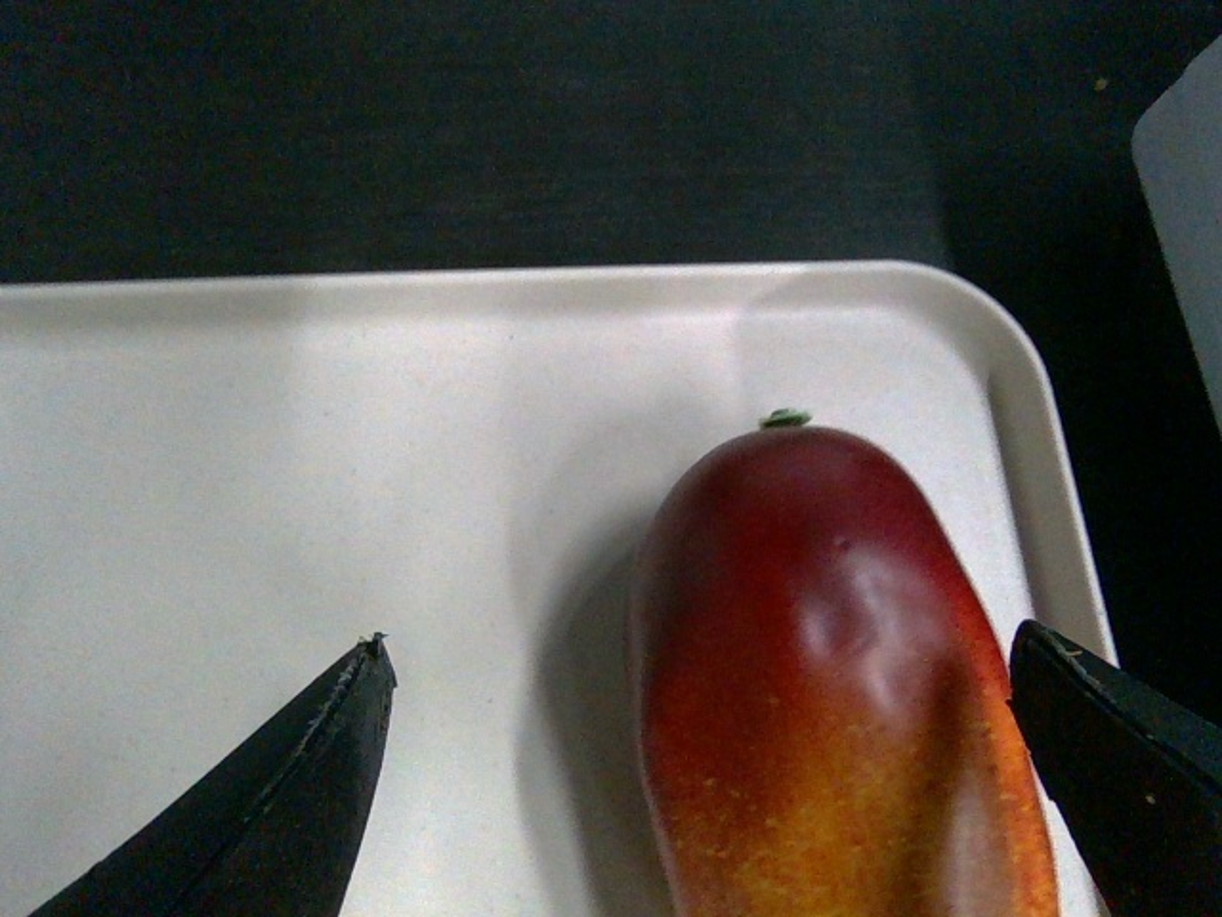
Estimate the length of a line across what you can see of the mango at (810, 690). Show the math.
Actual size ~ 5.4 cm
Edges: (639, 732), (998, 646)
Apparent size = sqrt((998 - 639)**2 + (732 - 646)**2) = 369 px
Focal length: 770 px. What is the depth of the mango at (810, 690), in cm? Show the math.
Depth = focal length * actual size / apparent size = 770 * 5.4 / 369 = 11.3 cm
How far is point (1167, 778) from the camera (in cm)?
7.4
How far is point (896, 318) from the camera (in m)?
0.180
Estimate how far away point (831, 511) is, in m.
0.115
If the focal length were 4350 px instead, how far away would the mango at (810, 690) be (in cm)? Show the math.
Depth = focal length * actual size / apparent size = 4350 * 5.4 / 369 = 63.7 cm
